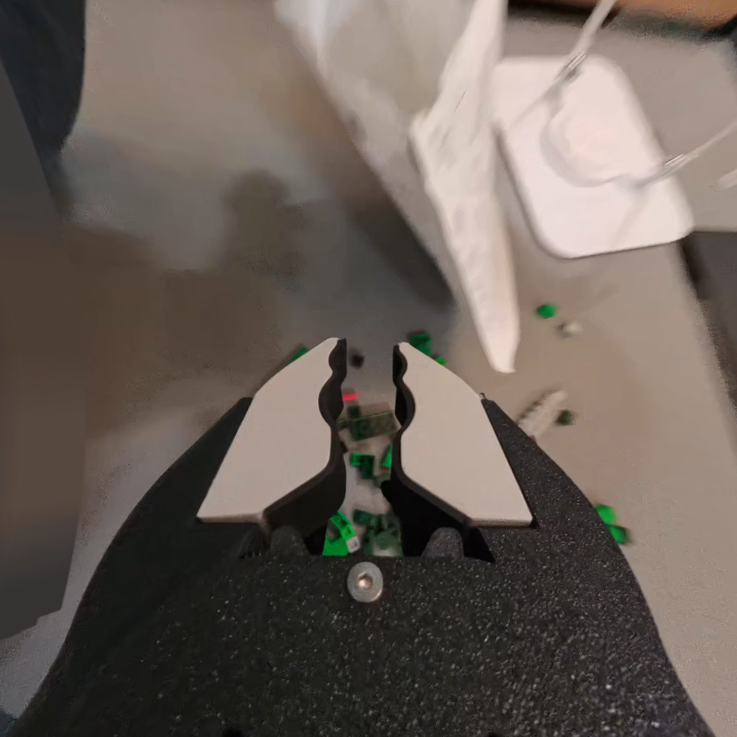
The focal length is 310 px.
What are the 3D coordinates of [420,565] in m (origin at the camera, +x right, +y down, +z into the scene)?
(0.009, 0.033, 0.051)

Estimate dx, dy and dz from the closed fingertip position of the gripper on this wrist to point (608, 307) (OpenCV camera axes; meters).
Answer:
(0.215, -0.045, 0.134)

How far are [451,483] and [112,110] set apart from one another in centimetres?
37.2

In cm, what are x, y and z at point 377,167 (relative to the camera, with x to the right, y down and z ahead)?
(0.4, -8.7, 13.3)

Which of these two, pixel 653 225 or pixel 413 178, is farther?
pixel 653 225

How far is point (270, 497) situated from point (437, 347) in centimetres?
20.0

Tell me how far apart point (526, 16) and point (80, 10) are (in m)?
0.43

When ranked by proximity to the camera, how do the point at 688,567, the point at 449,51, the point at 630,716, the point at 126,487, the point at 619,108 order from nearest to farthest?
the point at 630,716 < the point at 449,51 < the point at 126,487 < the point at 688,567 < the point at 619,108

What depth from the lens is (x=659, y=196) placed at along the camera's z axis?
1.019ft

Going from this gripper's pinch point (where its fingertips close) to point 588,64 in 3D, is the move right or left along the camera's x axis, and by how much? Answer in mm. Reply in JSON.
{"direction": "right", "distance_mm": 242}

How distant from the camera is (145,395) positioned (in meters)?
0.21

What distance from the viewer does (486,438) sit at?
0.08 meters

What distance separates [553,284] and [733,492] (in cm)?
22.2

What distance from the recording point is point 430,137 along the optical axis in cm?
9.3

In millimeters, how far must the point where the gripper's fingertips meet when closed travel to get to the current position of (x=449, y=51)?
114

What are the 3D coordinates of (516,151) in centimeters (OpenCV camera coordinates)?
(14.2, -21.0, 29.8)

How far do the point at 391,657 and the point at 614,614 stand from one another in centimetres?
3.7

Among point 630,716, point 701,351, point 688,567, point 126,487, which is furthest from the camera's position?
point 701,351

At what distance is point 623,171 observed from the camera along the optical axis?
0.31 metres

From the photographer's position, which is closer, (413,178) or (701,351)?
(413,178)

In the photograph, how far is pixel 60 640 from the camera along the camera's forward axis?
17.5 centimetres

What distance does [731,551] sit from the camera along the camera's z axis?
242 millimetres

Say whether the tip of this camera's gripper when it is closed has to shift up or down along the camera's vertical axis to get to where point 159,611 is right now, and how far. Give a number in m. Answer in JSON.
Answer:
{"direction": "down", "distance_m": 0.046}

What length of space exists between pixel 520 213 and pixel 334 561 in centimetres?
32.8

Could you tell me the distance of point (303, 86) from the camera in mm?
283

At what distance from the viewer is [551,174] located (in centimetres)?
29.8
